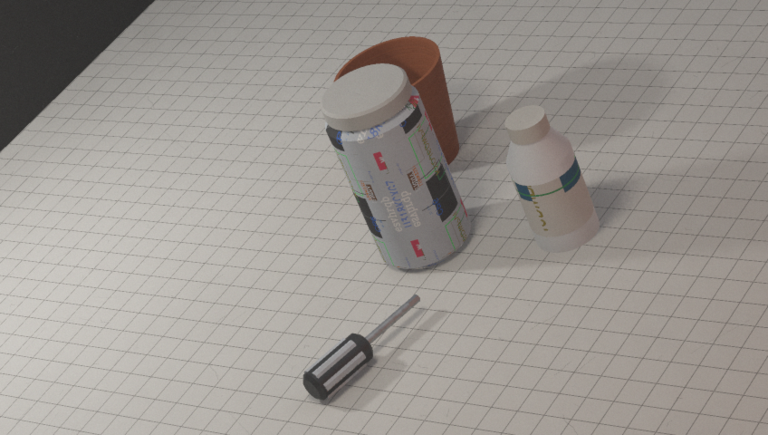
Need depth of the screwdriver located at [347, 358] from the camera.
1: 2.5 ft 2: 10.5 ft 3: 1.3 ft 4: 5.2 ft
4
how far is the screwdriver located at [347, 358] from the jar located at [395, 166] in real life
1: 0.5 ft 2: 0.3 ft 3: 1.0 ft 4: 0.7 ft
1
What distance is the jar located at [395, 166] from the camera at?
1: 1.5 ft 2: 9.9 ft 3: 2.8 ft 4: 5.3 ft
4
Determine the distance from pixel [21, 369] to pixel [359, 362].
1: 1.0 ft 2: 0.2 ft 3: 0.5 ft 4: 2.3 ft
1
Checking: how far is the bottle located at [549, 182] from pixel [287, 296]?
1: 2.8 ft 2: 1.5 ft 3: 0.8 ft
3
How far back from the lens is pixel [418, 159]?
1: 5.3 ft 2: 9.3 ft 3: 16.2 ft 4: 3.0 ft
1
What distance separates pixel [418, 159] from pixel [334, 373]?
1: 0.4 ft 2: 0.6 ft 3: 0.3 ft 4: 0.8 ft
2
